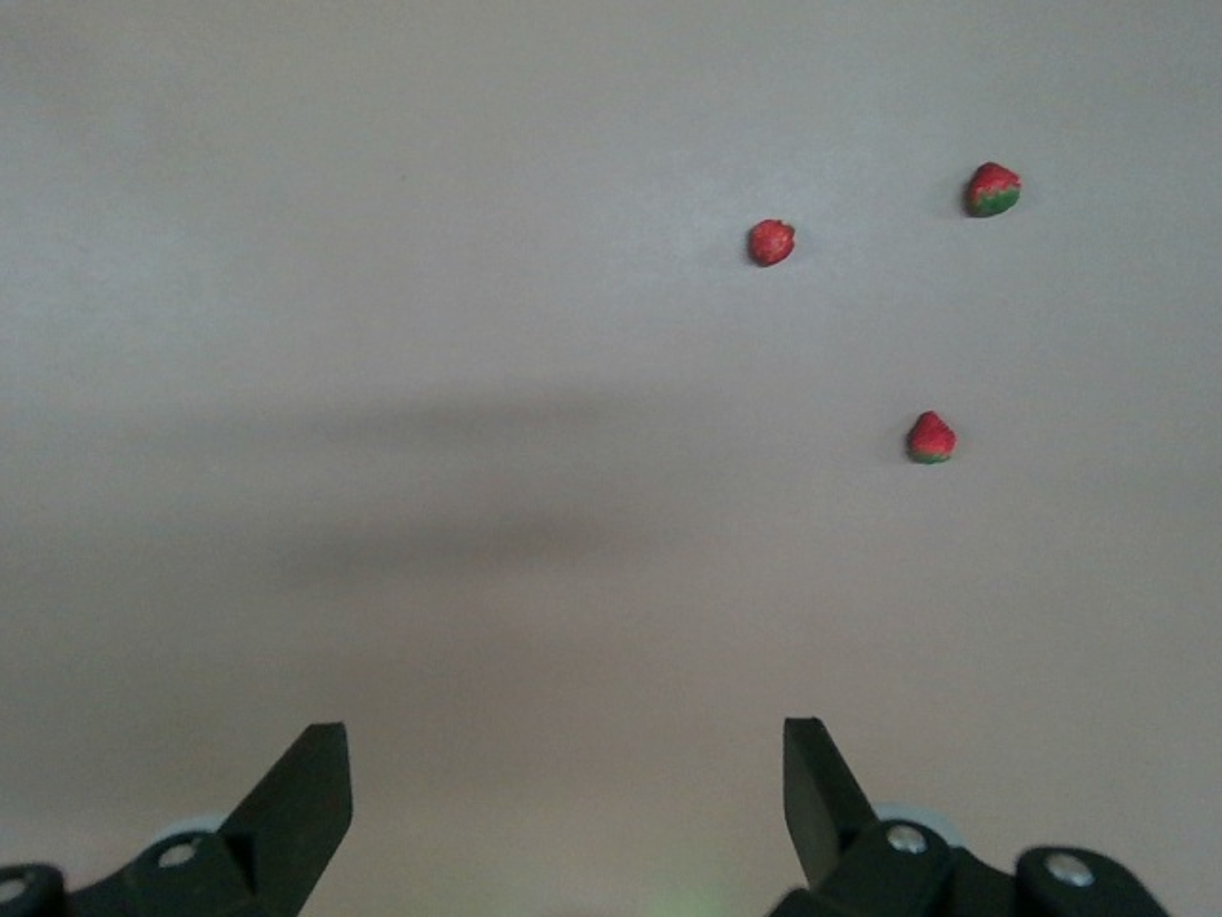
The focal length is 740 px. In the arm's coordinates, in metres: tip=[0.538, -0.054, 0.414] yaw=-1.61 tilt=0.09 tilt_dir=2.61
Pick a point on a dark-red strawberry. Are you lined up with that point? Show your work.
Dark-red strawberry: pixel (770, 243)
Where the gripper would land: (620, 431)
Offset right in the image ≈ 0.109 m
Offset up in the image ≈ 0.137 m
Image right, in the arm's axes = (cos(yaw), sin(yaw)) = (cos(-1.61), sin(-1.61)) = (-0.039, -0.999)
Image up, in the arm's axes = (-sin(yaw), cos(yaw)) = (0.999, -0.039)
Move = offset right * image right + offset up * image up = 0.109 * (-0.039, -0.999) + 0.137 * (0.999, -0.039) = (0.133, -0.114) m
New position = tip + move = (0.538, -0.054) + (0.133, -0.114) = (0.671, -0.168) m
Length of the move = sqrt(0.133^2 + (-0.114)^2) = 0.175 m
Lined up (within 0.02 m)? 0.175 >= 0.02, so no
